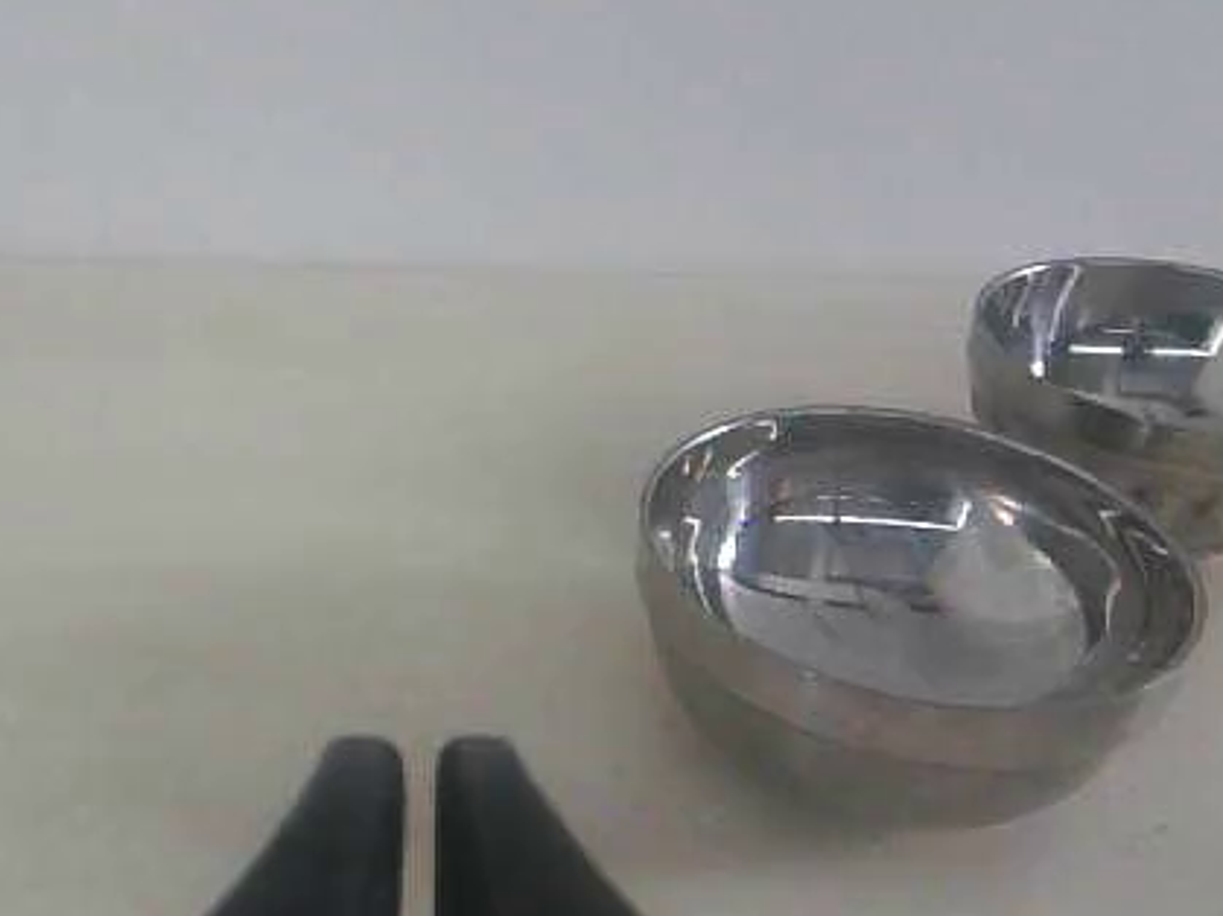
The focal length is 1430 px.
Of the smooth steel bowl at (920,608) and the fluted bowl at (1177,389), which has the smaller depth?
The smooth steel bowl.
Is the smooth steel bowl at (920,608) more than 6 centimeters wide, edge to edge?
Yes.
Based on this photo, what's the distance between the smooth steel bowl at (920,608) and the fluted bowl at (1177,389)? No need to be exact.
18 centimeters.
